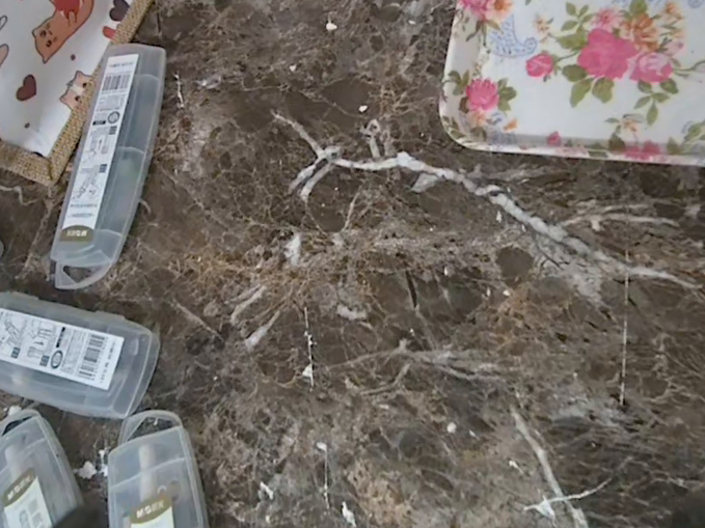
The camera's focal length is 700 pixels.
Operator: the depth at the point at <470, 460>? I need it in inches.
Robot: It's roughly 11.9 in from the lens.
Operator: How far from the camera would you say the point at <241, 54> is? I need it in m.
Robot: Roughly 0.409 m from the viewpoint.
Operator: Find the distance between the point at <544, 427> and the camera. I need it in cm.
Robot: About 29.2 cm from the camera.
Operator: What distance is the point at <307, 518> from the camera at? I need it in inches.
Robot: Roughly 12.9 in from the viewpoint.
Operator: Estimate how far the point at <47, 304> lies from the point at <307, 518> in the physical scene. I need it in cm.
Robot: About 18.9 cm.
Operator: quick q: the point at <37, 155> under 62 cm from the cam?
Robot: yes
